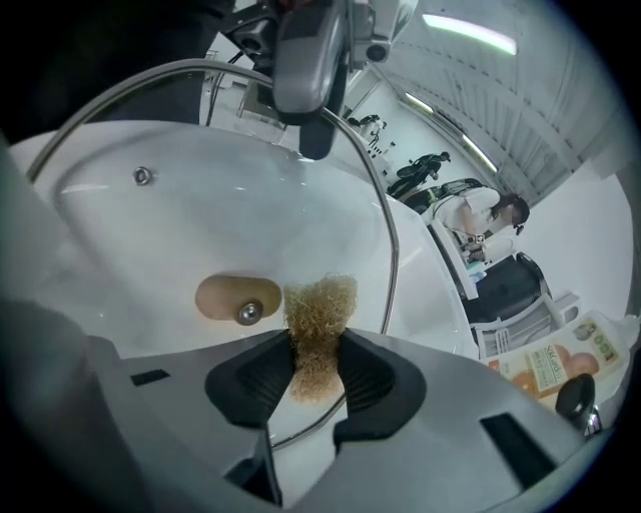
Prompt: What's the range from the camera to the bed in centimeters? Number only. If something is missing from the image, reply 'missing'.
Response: missing

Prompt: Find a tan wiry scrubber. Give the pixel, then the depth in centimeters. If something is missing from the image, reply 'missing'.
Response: 318,321, 9.5 centimeters

